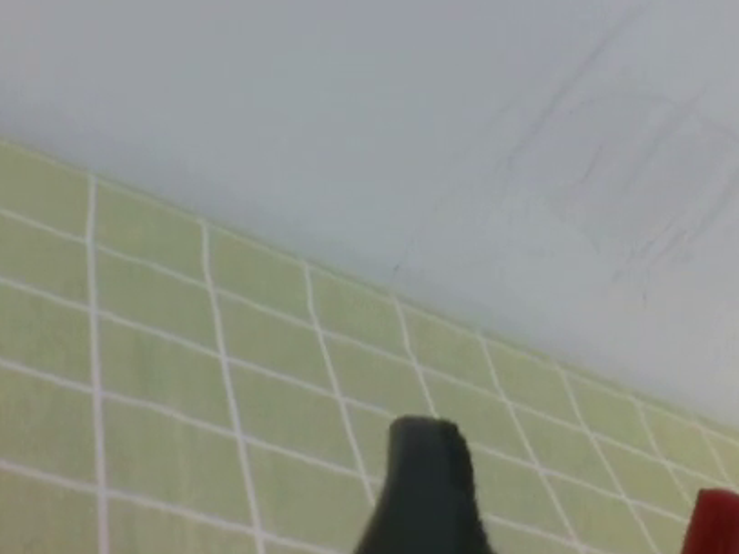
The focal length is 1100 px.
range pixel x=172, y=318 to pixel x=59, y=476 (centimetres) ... 9.9
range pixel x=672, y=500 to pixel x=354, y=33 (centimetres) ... 24.0
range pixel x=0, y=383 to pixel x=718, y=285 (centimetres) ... 36.1
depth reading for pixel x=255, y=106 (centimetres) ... 43.0
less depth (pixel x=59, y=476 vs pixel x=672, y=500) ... pixel x=59, y=476
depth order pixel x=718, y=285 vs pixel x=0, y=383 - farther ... pixel x=718, y=285
